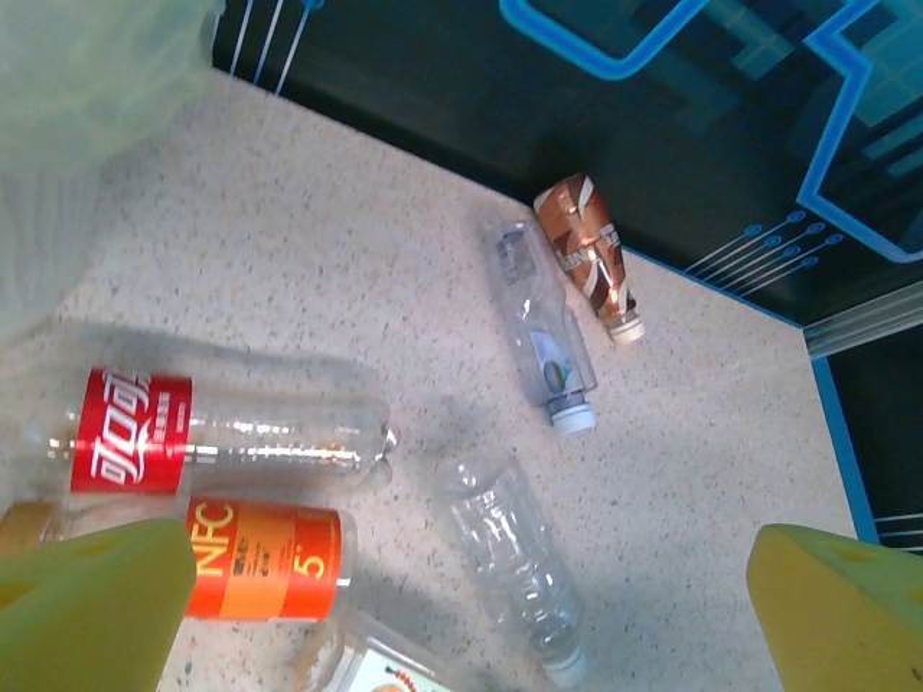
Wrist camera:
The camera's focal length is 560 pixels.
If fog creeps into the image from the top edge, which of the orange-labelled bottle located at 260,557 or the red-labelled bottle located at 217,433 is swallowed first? the red-labelled bottle
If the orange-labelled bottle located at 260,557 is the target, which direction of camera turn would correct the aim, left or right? left
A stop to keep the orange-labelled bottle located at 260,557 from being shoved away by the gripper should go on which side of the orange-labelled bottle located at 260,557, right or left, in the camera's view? left
